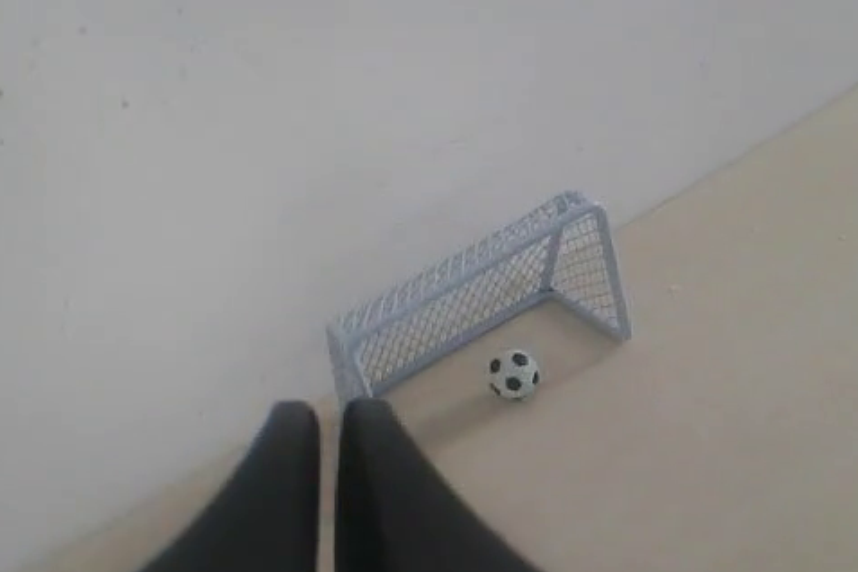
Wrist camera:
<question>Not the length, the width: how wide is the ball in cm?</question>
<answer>My estimate is 3.8 centimetres.</answer>
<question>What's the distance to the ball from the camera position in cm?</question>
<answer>Depth: 65.0 centimetres.</answer>
